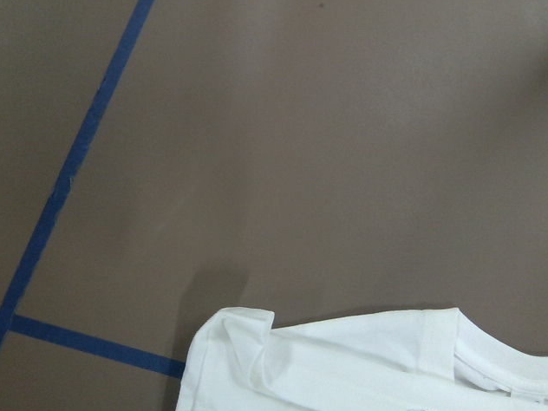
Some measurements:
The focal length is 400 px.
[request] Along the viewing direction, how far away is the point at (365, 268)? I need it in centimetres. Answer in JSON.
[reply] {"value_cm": 29.0}
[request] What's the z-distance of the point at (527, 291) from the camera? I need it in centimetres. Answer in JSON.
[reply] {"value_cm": 31.4}
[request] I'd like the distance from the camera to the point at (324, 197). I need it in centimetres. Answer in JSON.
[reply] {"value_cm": 29.2}
